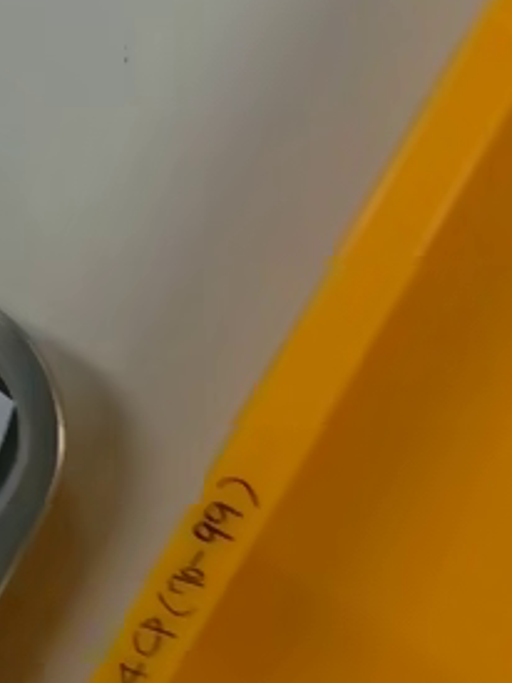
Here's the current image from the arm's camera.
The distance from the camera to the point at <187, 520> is 21.7 centimeters.
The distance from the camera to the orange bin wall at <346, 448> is 28.0 centimeters.
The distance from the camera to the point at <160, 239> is 28.2 centimeters.
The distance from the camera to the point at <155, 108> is 28.0 centimeters.
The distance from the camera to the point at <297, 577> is 28.3 centimeters.
